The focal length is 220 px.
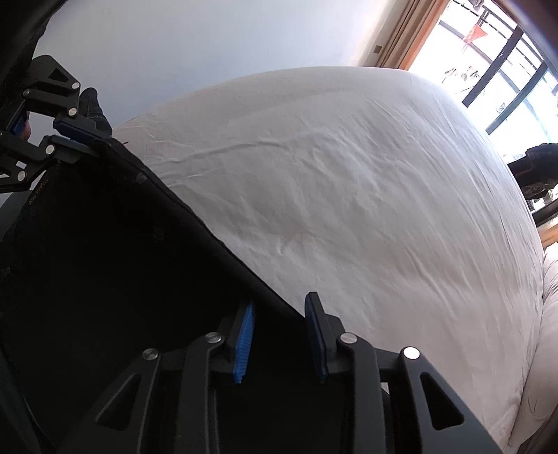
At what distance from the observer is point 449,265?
229 mm

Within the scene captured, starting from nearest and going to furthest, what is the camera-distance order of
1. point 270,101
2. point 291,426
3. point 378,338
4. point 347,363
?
point 347,363 → point 291,426 → point 378,338 → point 270,101

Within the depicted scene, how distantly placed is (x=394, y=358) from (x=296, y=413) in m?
0.132

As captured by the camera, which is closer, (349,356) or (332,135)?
(349,356)

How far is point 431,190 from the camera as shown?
264mm

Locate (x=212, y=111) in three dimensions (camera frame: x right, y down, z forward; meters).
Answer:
(-0.080, -0.162, 0.224)

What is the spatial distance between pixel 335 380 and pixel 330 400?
4.96 inches

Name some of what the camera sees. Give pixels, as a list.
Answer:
- pants (104,251)

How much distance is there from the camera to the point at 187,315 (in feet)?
0.538

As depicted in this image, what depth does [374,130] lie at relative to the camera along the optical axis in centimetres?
27.5

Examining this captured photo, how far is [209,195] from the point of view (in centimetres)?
19.1

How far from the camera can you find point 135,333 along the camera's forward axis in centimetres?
15.0

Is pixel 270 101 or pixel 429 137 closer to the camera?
pixel 270 101

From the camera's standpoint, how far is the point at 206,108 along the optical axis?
0.737ft

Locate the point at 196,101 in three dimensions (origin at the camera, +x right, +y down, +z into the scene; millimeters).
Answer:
(-107, -187, 227)

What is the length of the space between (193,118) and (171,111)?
0.129ft

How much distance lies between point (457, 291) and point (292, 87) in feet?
1.259

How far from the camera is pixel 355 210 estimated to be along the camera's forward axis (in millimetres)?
217
